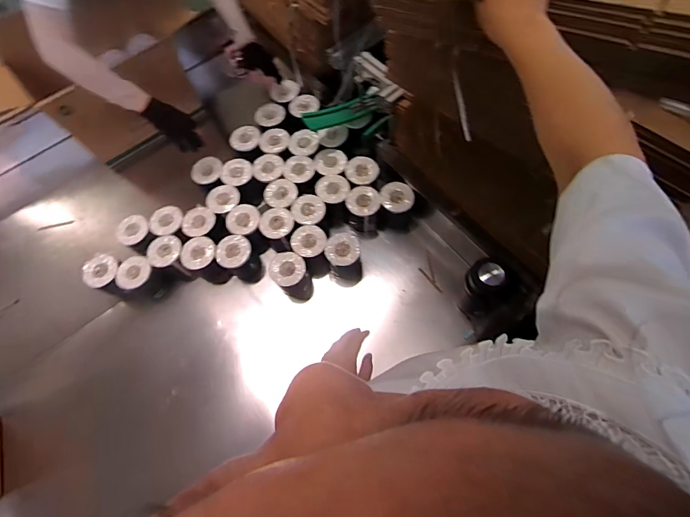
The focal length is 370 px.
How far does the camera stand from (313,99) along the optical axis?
1.188 m

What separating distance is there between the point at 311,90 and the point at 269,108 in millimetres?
147

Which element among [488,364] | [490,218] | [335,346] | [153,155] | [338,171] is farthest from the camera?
[153,155]

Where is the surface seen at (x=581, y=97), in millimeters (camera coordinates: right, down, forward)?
(241, -164, 376)

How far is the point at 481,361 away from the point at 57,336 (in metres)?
1.251

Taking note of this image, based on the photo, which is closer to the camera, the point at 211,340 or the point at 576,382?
the point at 576,382

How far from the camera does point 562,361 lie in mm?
249

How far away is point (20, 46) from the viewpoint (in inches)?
39.65

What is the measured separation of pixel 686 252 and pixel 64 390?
139.6 centimetres

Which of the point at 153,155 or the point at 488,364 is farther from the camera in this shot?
the point at 153,155

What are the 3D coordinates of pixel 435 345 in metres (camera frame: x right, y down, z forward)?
(0.253, 0.244, 1.032)

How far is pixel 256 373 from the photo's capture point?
1103 mm

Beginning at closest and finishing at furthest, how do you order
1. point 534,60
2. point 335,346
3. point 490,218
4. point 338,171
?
point 534,60, point 335,346, point 490,218, point 338,171

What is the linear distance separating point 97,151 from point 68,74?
40.3 cm

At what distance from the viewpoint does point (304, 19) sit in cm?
99.5

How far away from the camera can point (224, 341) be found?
1089 mm

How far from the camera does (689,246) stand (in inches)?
11.22

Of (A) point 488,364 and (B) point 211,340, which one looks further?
(B) point 211,340

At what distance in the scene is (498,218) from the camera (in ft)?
2.794

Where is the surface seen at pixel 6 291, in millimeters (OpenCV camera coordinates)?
(-1000, 98, 1094)

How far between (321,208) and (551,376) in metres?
0.832

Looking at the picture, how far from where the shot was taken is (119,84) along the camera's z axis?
0.934m

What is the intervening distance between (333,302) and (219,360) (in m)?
0.373
